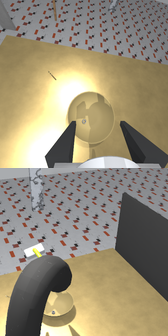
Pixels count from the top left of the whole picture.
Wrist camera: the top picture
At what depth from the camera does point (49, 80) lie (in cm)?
34.6

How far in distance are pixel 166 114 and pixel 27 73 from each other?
0.616 m

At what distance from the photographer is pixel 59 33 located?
174.8 cm

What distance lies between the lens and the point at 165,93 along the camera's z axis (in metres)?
0.427

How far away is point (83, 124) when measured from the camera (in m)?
0.300

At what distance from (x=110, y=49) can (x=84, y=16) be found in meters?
1.103

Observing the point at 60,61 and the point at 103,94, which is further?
the point at 60,61

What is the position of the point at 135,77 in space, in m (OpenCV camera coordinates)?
(0.258, -0.034, 0.434)

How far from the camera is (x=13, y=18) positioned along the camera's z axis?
1.687 metres

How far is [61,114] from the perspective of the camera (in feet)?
1.000

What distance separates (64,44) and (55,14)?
693 millimetres

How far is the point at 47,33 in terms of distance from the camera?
1692 millimetres

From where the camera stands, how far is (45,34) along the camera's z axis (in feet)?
5.490

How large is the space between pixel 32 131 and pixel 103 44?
197.4 centimetres

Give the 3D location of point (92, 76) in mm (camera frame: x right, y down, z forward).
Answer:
(36, -34, 389)

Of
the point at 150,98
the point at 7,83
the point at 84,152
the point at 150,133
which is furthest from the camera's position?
the point at 150,98

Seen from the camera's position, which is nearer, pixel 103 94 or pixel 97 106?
pixel 97 106
